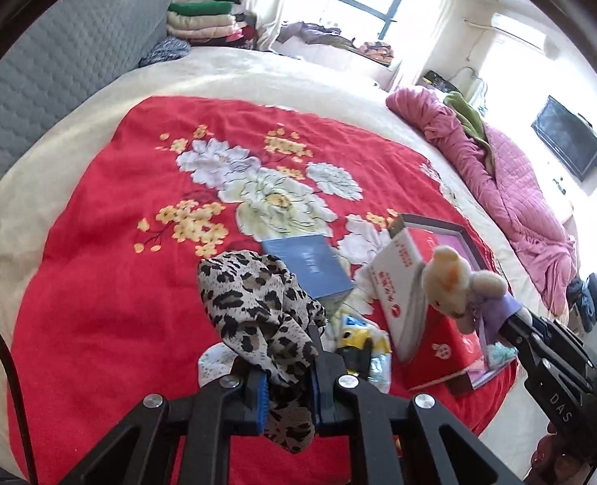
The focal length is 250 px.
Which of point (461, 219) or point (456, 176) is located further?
point (456, 176)

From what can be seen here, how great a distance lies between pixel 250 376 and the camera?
3.04 inches

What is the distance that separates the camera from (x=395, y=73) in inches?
96.39

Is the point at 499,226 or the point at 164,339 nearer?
the point at 164,339

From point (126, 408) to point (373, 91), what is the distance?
1.790m

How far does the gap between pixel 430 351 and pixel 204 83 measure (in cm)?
87.8

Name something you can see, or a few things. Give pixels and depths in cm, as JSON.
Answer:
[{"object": "blue box", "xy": [313, 265], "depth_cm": 24.0}, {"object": "bunched leopard-print cloth", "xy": [258, 298], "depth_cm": 9.8}, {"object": "red floral blanket", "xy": [101, 269], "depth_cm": 21.0}]

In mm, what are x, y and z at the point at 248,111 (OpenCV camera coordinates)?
(-113, -311, 523)

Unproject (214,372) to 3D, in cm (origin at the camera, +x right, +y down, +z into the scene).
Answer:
(-7.5, 11.5, 19.2)

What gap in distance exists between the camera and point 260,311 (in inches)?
3.51

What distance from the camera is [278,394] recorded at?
82 mm

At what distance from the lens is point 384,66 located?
242.2 centimetres

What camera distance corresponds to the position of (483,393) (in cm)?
25.3

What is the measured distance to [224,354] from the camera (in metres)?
0.208

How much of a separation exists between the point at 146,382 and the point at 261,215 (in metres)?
0.247

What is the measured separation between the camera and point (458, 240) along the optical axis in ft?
1.591

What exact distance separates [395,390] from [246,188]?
0.342 m

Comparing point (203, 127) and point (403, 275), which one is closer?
point (403, 275)
